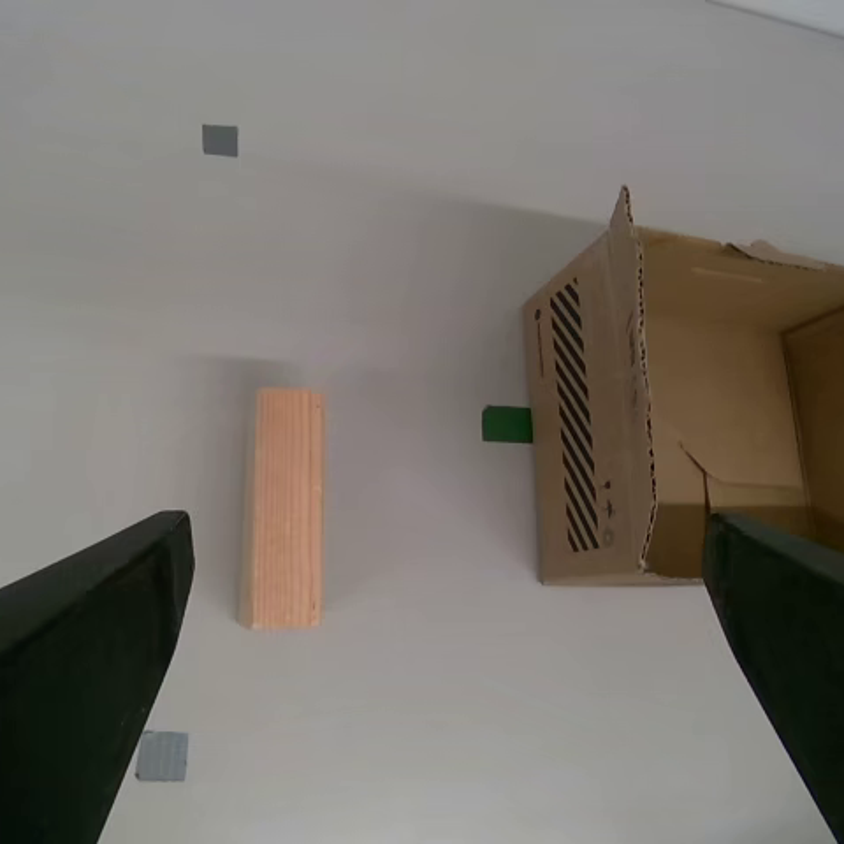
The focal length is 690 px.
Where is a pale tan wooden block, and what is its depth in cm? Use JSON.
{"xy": [283, 570], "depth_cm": 34.2}
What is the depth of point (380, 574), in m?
0.414
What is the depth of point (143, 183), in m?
0.428
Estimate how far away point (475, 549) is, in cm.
43.5
